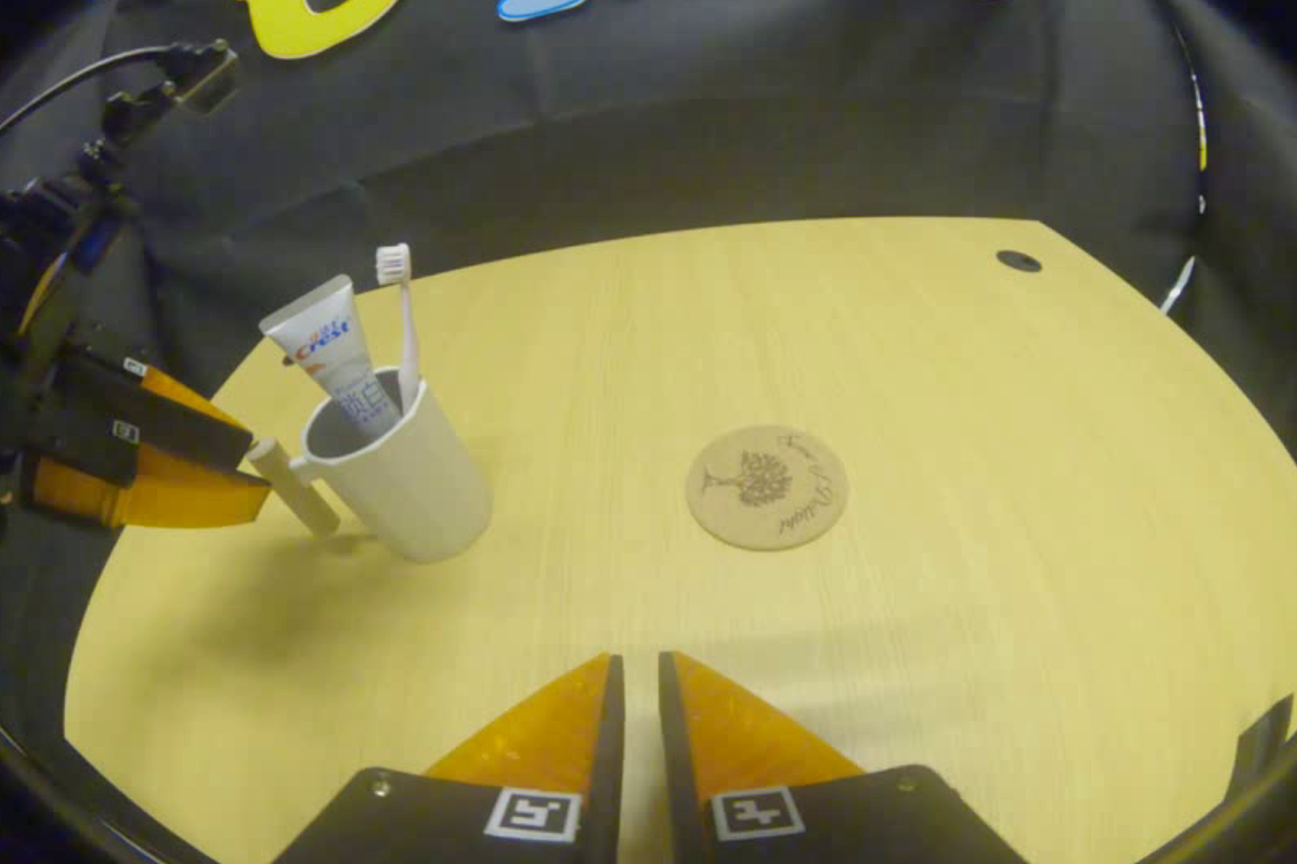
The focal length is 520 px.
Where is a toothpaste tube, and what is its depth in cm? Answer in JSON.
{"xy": [315, 328], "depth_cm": 18.6}
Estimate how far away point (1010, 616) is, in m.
0.196
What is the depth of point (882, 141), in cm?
47.5
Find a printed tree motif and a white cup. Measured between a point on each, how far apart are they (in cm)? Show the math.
Printed tree motif: at (761, 482), depth: about 28.9 cm
White cup: at (409, 482), depth: about 23.3 cm
Difference in the image plane: about 18.0 cm
Depth difference = 28.9 - 23.3 = 5.6 cm
Distance = sqrt(difference in the image plane^2 + depth difference^2) = sqrt(18.0^2 + 5.6^2) = 18.9 cm
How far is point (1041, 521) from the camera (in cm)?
23.1
